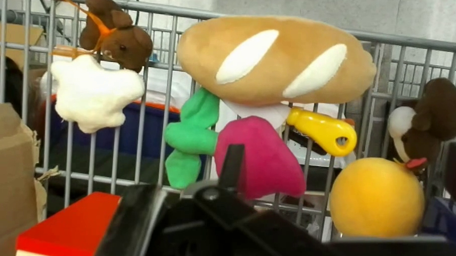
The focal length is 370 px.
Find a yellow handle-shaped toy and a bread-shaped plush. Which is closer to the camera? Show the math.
Yellow handle-shaped toy: at (323, 130), depth ~ 28.5 cm
Bread-shaped plush: at (276, 60), depth ~ 23.8 cm
Comparison: 23.8 < 28.5
Closer to the camera: bread-shaped plush
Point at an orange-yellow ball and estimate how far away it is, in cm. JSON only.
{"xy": [377, 198], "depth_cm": 25.1}
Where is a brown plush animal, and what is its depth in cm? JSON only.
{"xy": [441, 110], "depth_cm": 25.3}
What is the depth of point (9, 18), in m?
0.864
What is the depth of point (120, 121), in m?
0.295
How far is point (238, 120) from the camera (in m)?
0.280
